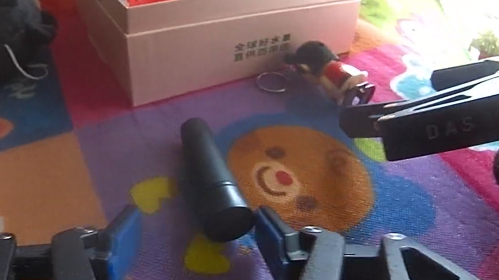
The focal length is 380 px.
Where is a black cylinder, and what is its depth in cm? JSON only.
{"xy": [223, 213], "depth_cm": 14.3}
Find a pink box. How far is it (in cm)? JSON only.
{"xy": [164, 49], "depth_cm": 22.7}
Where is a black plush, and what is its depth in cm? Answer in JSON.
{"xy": [2, 18], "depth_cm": 23.7}
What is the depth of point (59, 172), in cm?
19.8
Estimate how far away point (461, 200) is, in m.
0.176
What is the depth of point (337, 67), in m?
0.240
